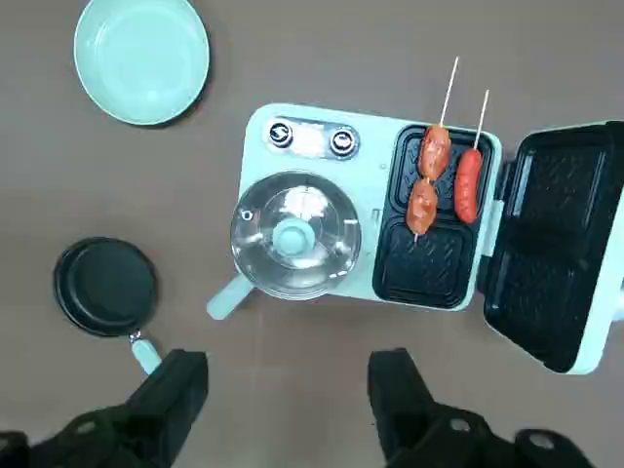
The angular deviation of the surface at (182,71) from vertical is 88°.
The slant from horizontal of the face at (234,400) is 0°.
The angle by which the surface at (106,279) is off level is 2°.
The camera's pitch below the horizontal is 81°.
